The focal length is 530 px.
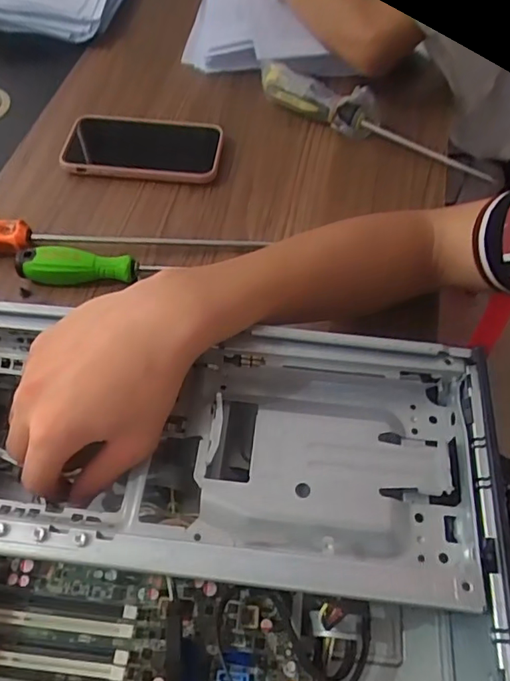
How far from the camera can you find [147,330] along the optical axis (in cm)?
26.8

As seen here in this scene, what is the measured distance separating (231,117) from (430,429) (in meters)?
0.409

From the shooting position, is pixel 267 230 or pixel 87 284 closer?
pixel 87 284

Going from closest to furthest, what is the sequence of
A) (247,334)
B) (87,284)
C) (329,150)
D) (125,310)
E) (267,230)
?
(125,310)
(247,334)
(87,284)
(267,230)
(329,150)

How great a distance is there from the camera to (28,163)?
52.6 cm

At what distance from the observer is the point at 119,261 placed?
0.444 metres

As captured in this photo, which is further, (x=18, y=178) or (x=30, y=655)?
(x=18, y=178)

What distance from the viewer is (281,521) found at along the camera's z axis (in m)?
0.281

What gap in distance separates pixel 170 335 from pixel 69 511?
0.115 meters

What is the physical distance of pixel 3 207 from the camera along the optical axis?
0.512 m

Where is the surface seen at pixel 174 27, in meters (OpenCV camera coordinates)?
(-0.097, -0.377, 0.640)

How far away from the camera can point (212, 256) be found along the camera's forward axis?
1.582 ft

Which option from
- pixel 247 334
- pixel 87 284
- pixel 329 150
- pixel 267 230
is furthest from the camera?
pixel 329 150

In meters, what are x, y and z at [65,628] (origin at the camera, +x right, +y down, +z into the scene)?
(-0.109, 0.166, 0.305)

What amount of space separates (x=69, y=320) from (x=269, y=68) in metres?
0.424

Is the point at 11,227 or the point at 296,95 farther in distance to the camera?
the point at 296,95

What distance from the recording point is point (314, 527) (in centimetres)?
28.0

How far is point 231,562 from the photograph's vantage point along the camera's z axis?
0.823 feet

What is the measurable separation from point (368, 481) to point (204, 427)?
97 millimetres

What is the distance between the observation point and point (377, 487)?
29.0cm

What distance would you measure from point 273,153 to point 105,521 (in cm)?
41.1

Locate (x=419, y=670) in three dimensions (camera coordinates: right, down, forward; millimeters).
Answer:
(96, 191, 308)

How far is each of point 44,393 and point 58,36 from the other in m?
0.627
